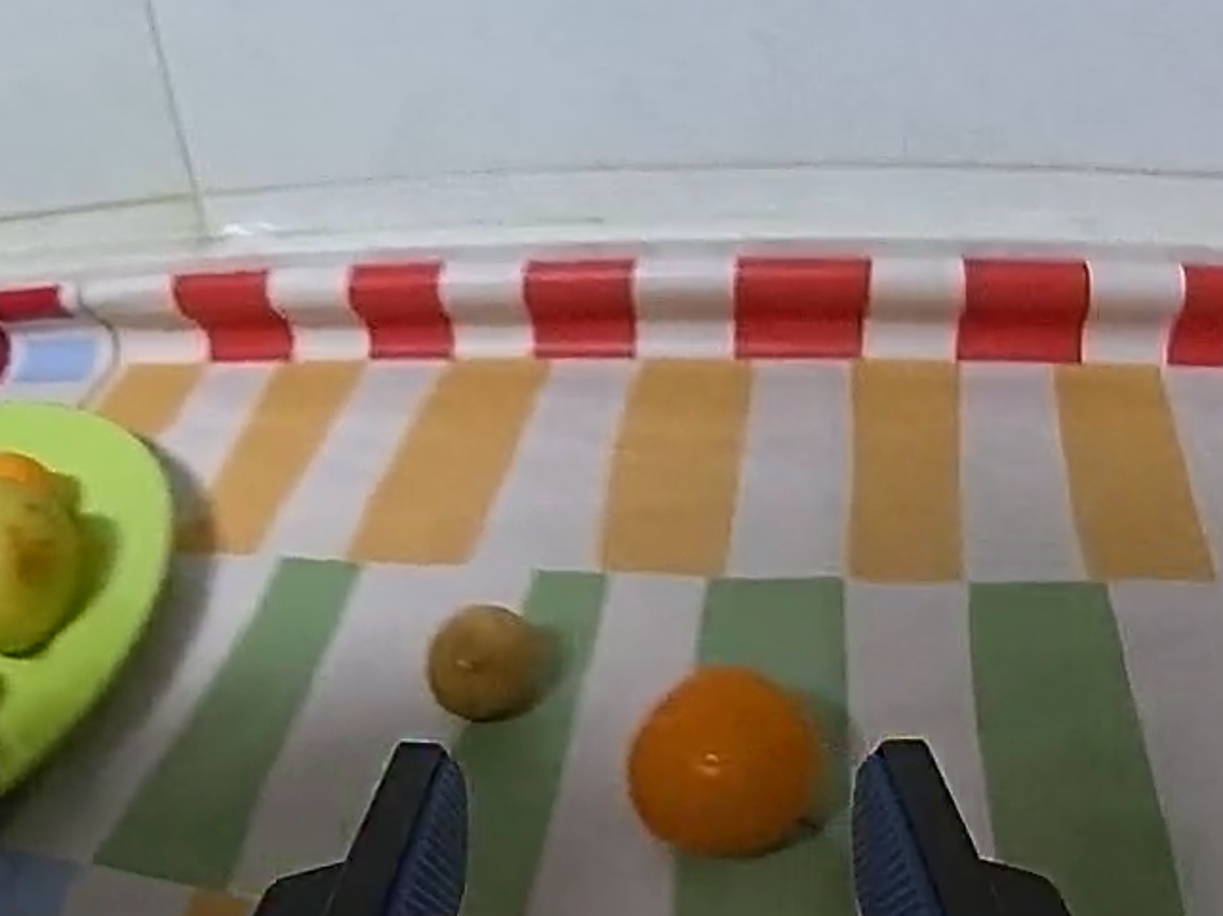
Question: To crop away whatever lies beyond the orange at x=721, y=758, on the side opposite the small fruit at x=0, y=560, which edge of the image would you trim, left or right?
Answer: Right

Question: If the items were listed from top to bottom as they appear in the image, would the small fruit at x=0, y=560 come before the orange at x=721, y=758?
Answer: Yes

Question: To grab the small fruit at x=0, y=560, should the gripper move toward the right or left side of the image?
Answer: Left

